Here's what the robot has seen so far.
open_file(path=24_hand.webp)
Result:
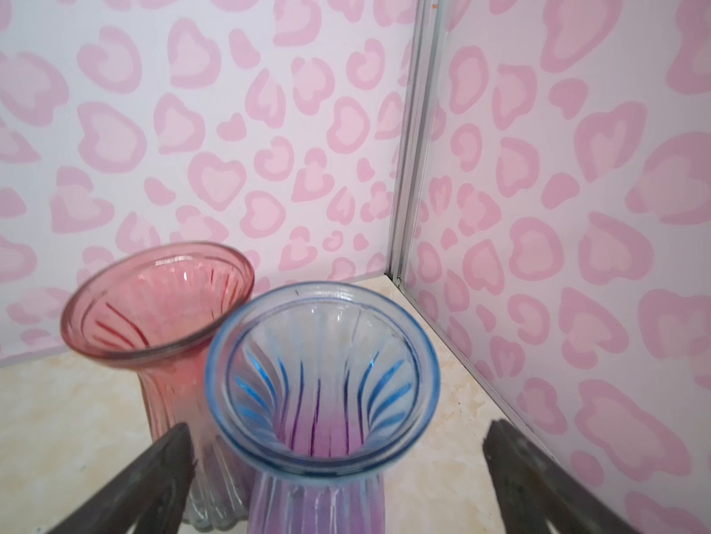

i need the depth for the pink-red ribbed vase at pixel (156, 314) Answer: 19.4 centimeters
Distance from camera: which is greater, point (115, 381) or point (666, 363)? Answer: point (115, 381)
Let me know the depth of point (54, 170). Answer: 32.2 centimeters
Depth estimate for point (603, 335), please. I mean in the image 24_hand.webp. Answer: 31.2 centimeters
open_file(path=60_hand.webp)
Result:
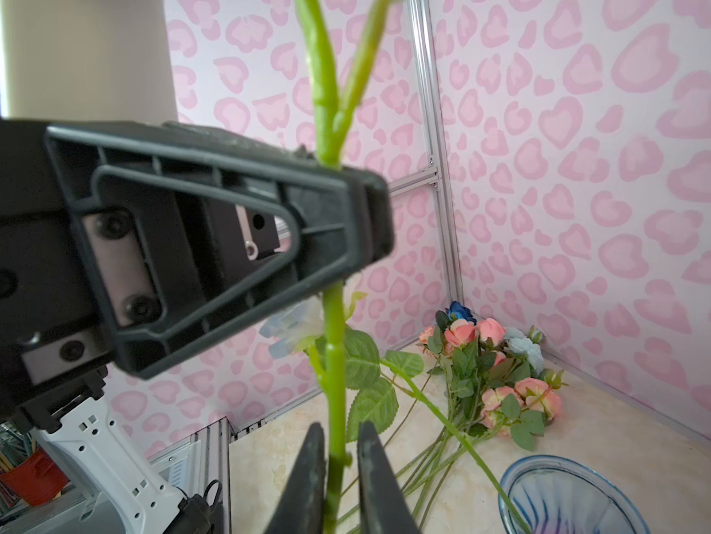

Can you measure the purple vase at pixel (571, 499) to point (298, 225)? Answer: 36.8 centimeters
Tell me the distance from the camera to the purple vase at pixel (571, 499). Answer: 28.1 centimeters
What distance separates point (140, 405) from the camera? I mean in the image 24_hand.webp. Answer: 33.4 centimeters
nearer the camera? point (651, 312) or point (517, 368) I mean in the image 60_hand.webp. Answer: point (651, 312)
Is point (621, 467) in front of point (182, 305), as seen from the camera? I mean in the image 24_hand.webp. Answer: no
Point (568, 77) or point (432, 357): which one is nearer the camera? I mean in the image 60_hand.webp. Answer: point (568, 77)
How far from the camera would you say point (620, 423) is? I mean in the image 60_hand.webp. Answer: 52.6 centimeters
